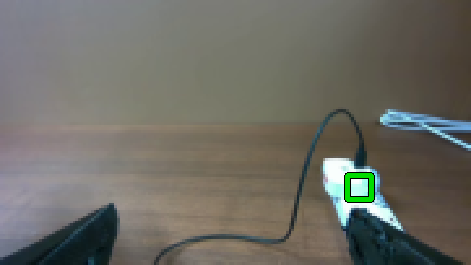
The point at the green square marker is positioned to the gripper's right.
